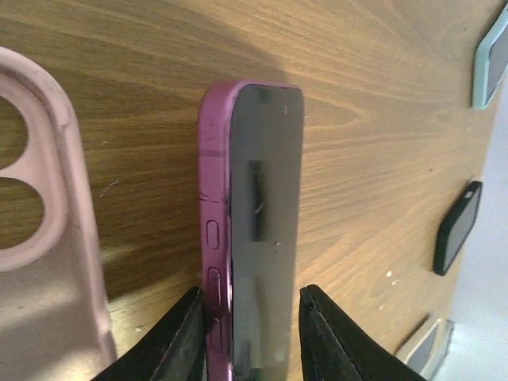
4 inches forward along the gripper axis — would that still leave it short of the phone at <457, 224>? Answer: Yep
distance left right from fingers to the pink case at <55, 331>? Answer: 2.1 inches left
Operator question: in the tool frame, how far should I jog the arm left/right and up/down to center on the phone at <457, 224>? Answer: 9.7 inches right, 4.8 inches down
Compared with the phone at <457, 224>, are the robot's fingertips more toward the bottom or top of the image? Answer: Bottom
